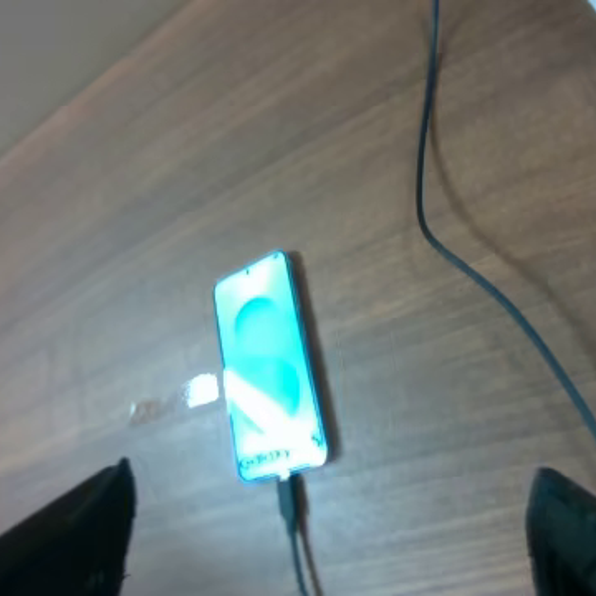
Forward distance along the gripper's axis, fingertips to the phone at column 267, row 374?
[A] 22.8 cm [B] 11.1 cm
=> [A] 22.8 cm
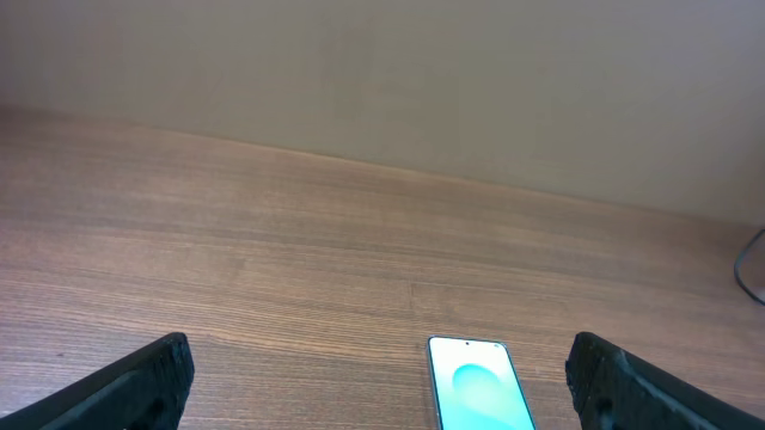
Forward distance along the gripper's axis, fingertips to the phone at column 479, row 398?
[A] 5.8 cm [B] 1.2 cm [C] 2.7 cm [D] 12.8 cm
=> [D] 12.8 cm
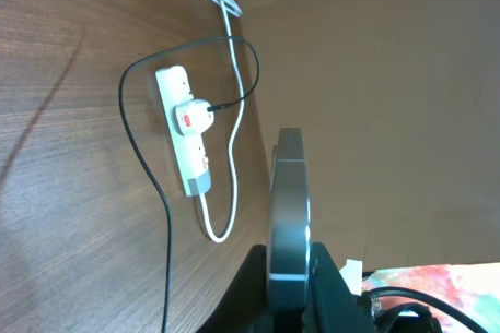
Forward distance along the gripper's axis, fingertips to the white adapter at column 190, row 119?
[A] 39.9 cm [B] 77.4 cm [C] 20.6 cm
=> [A] 39.9 cm
